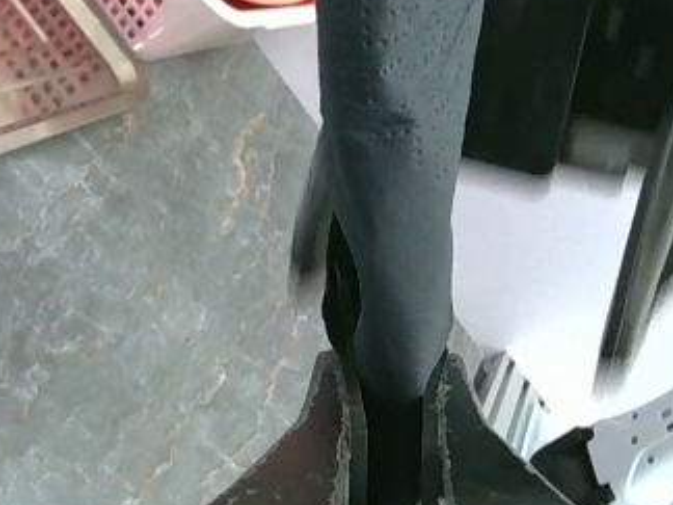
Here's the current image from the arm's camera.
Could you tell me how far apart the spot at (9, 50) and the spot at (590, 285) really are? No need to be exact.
In the real scene, the spot at (9, 50) and the spot at (590, 285) are separated by 60 centimeters, point to point.
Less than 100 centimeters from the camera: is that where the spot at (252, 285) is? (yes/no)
Yes
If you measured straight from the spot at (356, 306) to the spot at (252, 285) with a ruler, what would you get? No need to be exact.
The vector from the spot at (356, 306) to the spot at (252, 285) has a length of 51 centimeters.
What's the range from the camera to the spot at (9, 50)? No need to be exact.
From the lens, the spot at (9, 50) is about 56 centimeters away.
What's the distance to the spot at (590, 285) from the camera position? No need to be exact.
The distance between the lens and the spot at (590, 285) is 86 centimeters.
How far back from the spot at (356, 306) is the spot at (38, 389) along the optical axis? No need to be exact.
From the camera, the spot at (38, 389) is more distant than the spot at (356, 306) by 32 centimeters.
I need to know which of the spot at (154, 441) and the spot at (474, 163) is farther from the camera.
Out of the spot at (154, 441) and the spot at (474, 163), the one further from the camera is the spot at (154, 441).
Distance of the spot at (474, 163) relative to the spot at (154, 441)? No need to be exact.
The spot at (154, 441) and the spot at (474, 163) are 31 centimeters apart.
